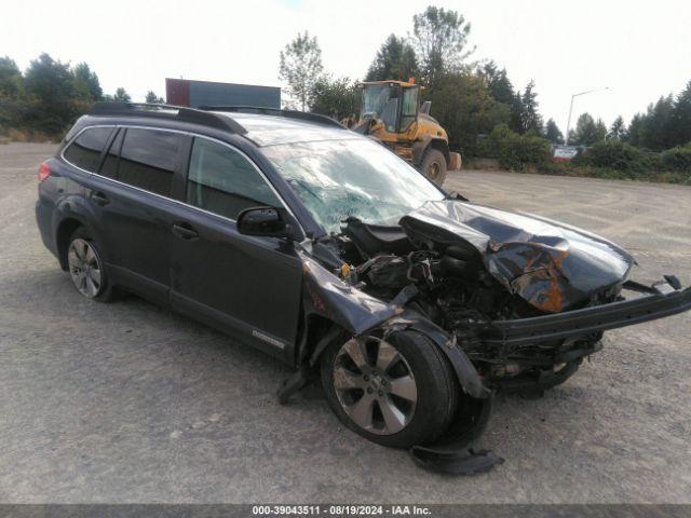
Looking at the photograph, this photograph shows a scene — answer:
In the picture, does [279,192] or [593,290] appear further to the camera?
[279,192]

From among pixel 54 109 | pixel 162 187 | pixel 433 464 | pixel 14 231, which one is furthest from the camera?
pixel 54 109

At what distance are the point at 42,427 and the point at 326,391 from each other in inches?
61.9

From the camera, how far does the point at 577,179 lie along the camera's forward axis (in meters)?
27.0

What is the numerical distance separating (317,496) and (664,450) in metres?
1.96

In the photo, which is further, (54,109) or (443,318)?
(54,109)

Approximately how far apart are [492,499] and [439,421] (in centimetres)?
42

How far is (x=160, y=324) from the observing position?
431 centimetres

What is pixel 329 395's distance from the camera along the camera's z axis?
2994 mm

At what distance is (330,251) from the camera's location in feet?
9.72

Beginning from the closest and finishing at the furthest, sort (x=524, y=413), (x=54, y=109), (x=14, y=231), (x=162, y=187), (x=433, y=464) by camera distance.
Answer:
(x=433, y=464) → (x=524, y=413) → (x=162, y=187) → (x=14, y=231) → (x=54, y=109)

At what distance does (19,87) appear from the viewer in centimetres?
4691

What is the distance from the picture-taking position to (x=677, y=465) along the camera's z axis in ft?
9.18

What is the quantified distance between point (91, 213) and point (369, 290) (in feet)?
8.95

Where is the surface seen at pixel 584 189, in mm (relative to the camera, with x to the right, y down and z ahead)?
(9326, -2716, 20531)

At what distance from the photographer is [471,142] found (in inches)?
1272

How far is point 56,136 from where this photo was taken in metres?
40.4

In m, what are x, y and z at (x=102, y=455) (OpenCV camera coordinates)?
(-1.25, 1.01, 2.70)

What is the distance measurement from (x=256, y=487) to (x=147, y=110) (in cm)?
326

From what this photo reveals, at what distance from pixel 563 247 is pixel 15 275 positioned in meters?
5.22

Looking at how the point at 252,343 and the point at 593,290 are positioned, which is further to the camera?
the point at 252,343

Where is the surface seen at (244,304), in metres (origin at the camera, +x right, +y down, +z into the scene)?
(-0.64, 0.29, 3.31)

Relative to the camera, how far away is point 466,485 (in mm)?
2580
